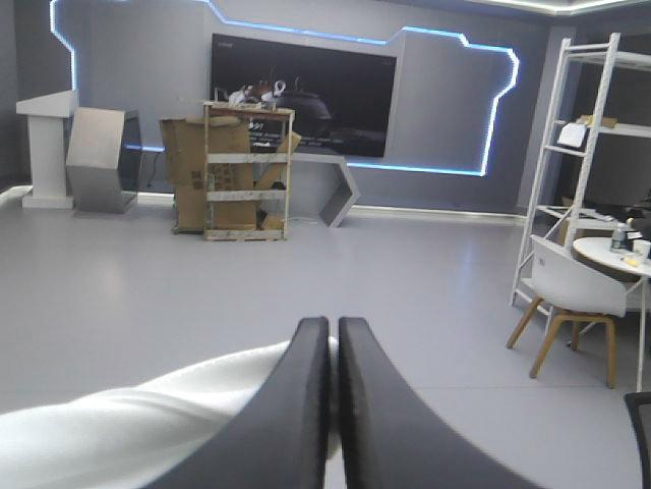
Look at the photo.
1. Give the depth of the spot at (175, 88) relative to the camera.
Close to 4.94 m.
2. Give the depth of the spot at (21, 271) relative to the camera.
Close to 3.37 m.
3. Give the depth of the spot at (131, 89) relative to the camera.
Close to 4.87 m.
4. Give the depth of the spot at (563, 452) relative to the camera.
Close to 2.17 m.
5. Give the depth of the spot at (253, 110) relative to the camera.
Close to 4.35 m.
